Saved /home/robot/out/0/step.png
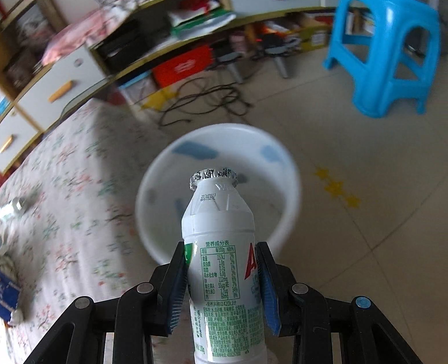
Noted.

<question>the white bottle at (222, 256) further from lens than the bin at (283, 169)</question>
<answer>Nope</answer>
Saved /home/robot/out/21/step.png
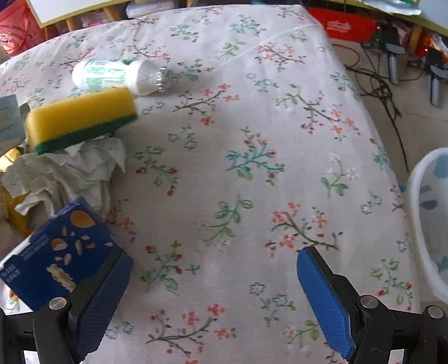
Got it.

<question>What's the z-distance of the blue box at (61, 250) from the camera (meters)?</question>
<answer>0.118 m</answer>
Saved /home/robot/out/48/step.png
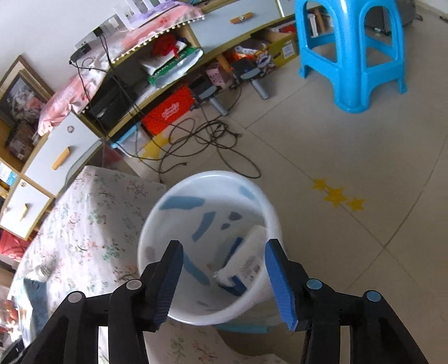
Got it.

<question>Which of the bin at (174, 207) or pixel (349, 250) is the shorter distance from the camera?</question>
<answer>The bin at (174, 207)</answer>
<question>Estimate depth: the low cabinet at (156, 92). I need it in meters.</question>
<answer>0.631 m</answer>
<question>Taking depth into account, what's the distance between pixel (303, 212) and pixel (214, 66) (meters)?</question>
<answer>0.713 m</answer>
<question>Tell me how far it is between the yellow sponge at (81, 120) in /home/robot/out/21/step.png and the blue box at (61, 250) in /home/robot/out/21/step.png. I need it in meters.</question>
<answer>0.097 m</answer>
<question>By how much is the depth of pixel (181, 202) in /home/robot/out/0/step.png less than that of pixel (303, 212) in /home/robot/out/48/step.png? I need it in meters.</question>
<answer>0.158 m</answer>
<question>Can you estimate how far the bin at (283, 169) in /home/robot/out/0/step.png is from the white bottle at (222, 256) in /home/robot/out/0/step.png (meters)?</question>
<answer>0.144 m</answer>
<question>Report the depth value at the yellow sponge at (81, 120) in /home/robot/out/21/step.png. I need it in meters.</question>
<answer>0.148 m</answer>
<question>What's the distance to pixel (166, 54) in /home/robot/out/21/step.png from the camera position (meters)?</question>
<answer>0.237 m</answer>
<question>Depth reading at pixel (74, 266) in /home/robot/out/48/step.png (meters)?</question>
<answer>0.266 m</answer>
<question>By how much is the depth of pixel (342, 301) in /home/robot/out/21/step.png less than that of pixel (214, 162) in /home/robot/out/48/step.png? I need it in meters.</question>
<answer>0.556 m</answer>
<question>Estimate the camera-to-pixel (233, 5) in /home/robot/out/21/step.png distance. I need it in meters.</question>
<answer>0.254 m</answer>
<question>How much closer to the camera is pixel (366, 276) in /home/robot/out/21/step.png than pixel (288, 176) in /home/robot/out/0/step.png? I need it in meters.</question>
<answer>0.044 m</answer>
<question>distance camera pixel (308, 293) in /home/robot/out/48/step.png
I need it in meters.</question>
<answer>0.065 m</answer>
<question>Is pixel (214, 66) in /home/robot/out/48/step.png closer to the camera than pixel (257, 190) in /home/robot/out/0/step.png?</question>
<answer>Nope</answer>
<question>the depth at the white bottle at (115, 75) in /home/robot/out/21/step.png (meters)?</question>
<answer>0.194 m</answer>
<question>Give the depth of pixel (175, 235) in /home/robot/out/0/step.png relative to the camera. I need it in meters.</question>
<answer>0.237 m</answer>
